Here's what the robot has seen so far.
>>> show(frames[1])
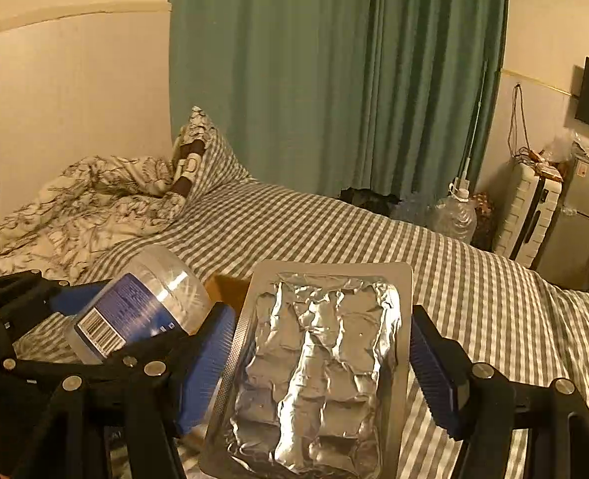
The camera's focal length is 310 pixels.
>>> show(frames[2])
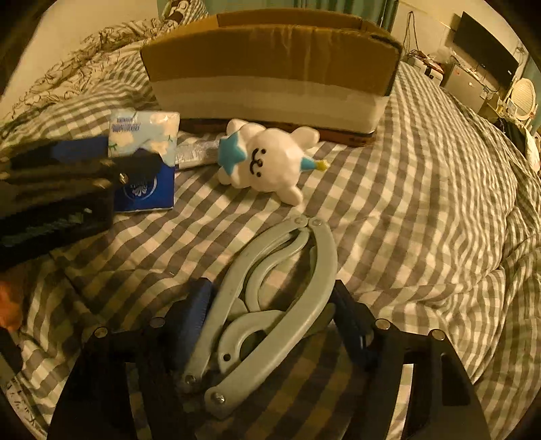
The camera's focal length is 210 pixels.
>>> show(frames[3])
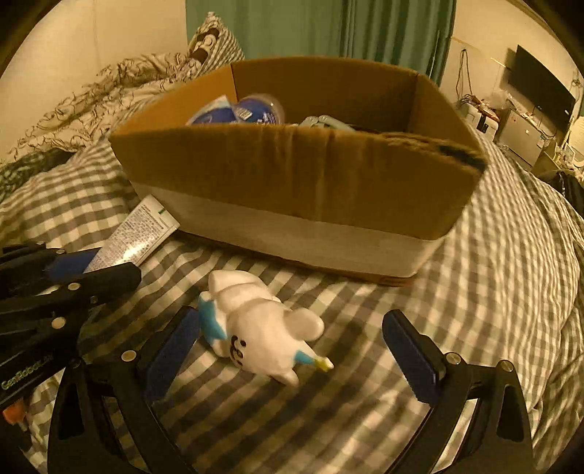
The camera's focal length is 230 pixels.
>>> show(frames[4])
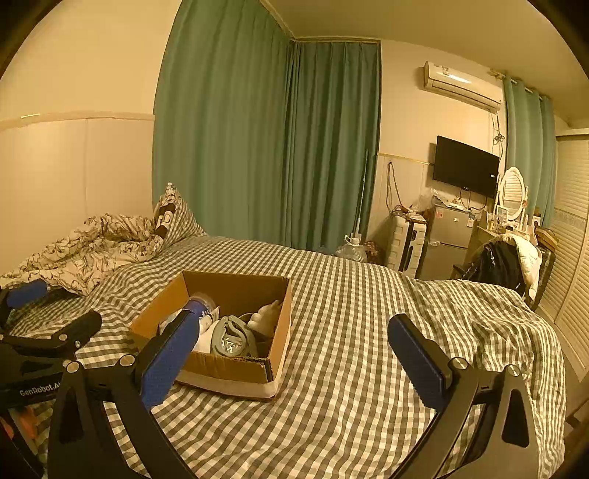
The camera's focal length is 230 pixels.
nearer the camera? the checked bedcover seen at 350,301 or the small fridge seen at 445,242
Comparing the checked bedcover seen at 350,301 with the small fridge seen at 445,242, the nearer to the camera is the checked bedcover.

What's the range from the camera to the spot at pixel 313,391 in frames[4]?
Looking through the camera, the spot at pixel 313,391 in frames[4] is about 283 millimetres away.

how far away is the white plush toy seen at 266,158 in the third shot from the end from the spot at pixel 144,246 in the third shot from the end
The vector from the spot at pixel 144,246 in the third shot from the end to the white plush toy seen at 266,158 in the third shot from the end has a length of 105 millimetres.

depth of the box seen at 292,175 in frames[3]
Along the camera's viewing axis, the box seen at 292,175 in frames[3] is 88 millimetres out.

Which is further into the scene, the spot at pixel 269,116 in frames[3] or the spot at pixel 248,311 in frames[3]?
Checking the spot at pixel 269,116 in frames[3] against the spot at pixel 248,311 in frames[3], the farther from the camera turns out to be the spot at pixel 269,116 in frames[3].

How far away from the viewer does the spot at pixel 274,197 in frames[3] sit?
Seen from the camera, the spot at pixel 274,197 in frames[3] lies at a depth of 101 millimetres.

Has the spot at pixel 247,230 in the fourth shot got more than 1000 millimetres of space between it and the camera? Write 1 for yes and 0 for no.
1

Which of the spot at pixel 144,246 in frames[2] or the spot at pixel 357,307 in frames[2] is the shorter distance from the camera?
In the comparison between the spot at pixel 144,246 in frames[2] and the spot at pixel 357,307 in frames[2], the closer to the camera is the spot at pixel 357,307 in frames[2].

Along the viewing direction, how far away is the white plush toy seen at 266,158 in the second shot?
The distance from the camera to the white plush toy seen at 266,158 in the second shot comes out to 124 millimetres.

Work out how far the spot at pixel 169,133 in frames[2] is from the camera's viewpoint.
The camera sees the spot at pixel 169,133 in frames[2] at a depth of 121 millimetres.

